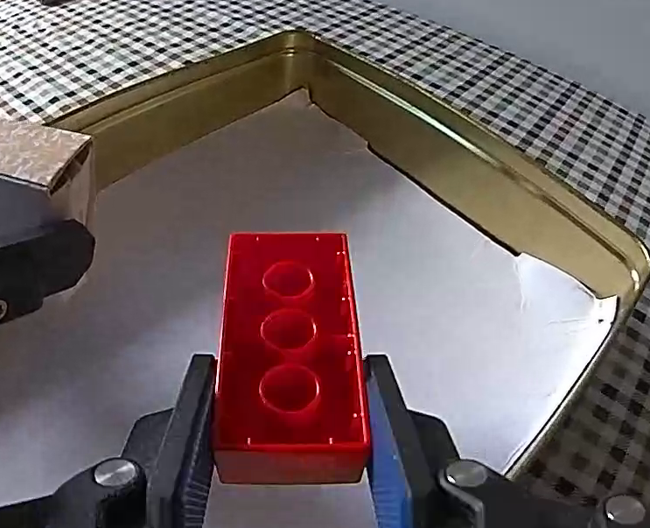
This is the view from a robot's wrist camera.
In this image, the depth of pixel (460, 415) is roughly 6.8 in.
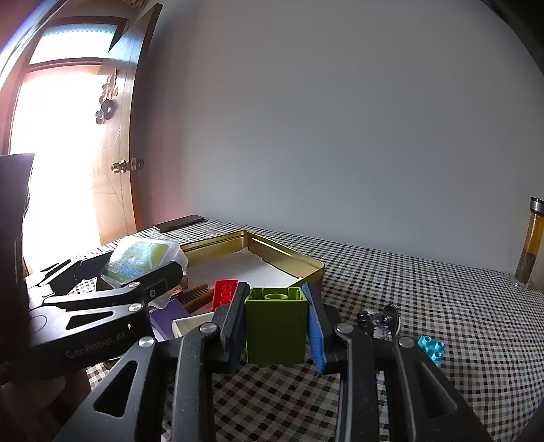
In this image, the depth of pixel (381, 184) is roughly 16.2 in.
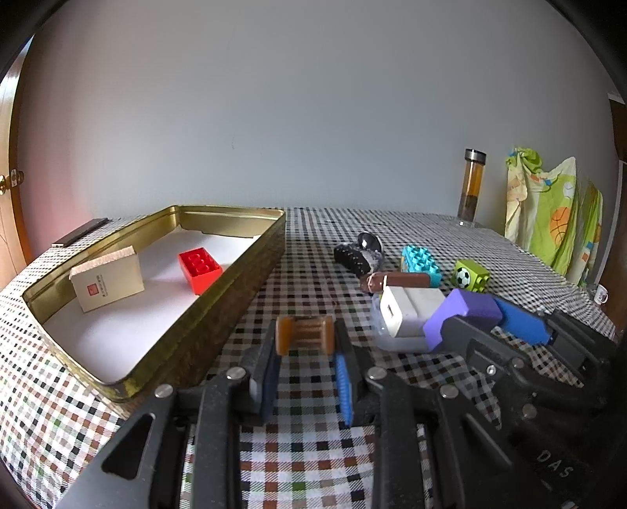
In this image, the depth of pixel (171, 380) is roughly 4.1 in.
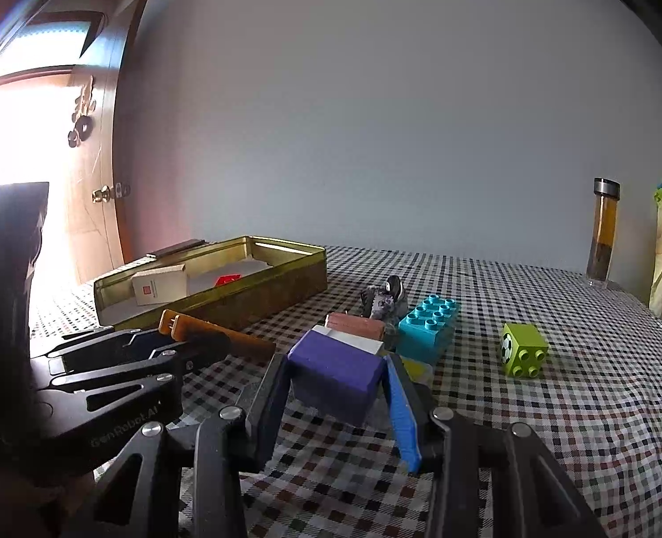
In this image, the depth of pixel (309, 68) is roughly 19.6 in.
